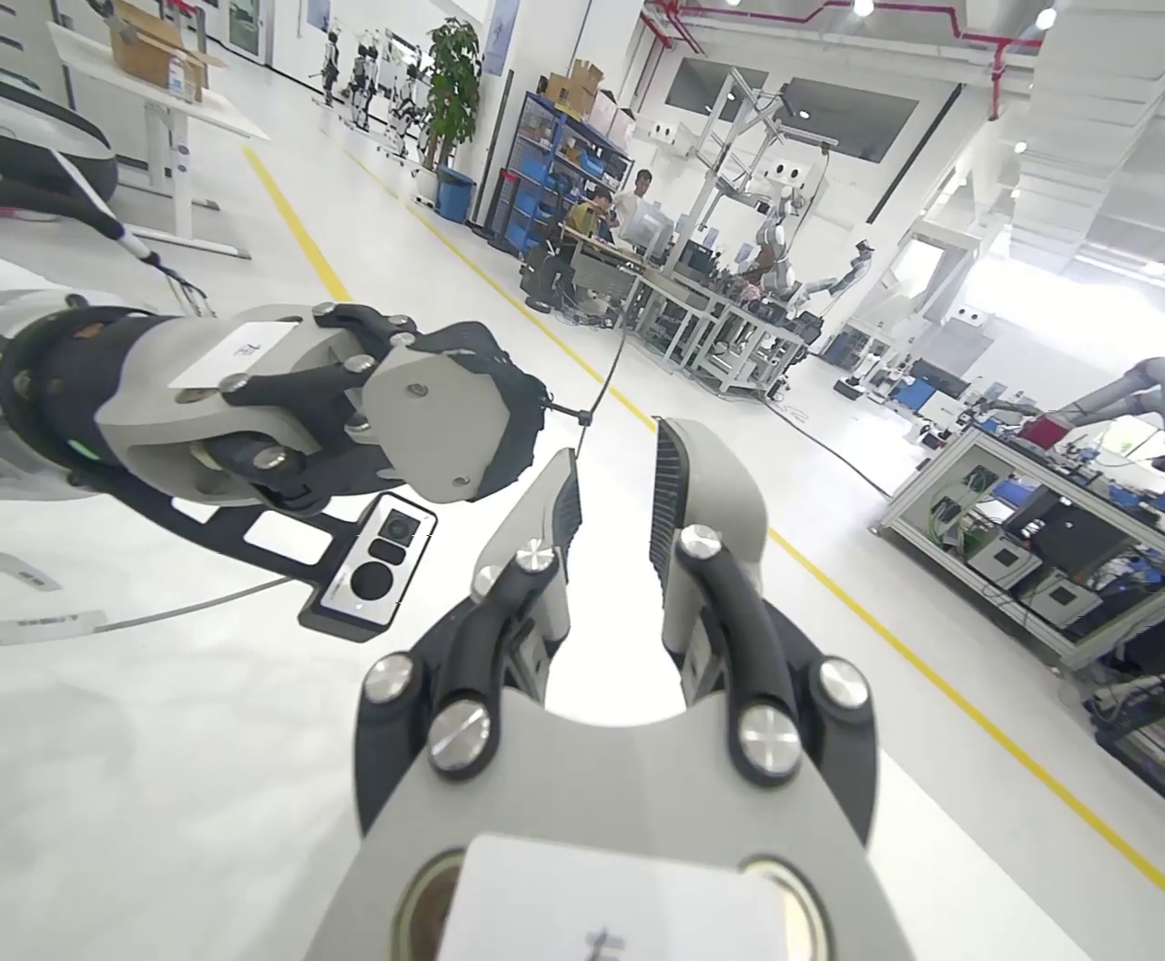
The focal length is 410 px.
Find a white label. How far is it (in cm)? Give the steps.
Location: (528, 899)
Edges: (454, 898), (779, 898)
Span in pixels = 779 - 454 = 325 px
Real span: about 3.6 cm
Distance = focal length * real span / span in pixels = 410 * 3.6 / 325 = 4.5 cm
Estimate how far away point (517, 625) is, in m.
0.075
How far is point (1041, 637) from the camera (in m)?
2.328
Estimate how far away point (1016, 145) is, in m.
4.283
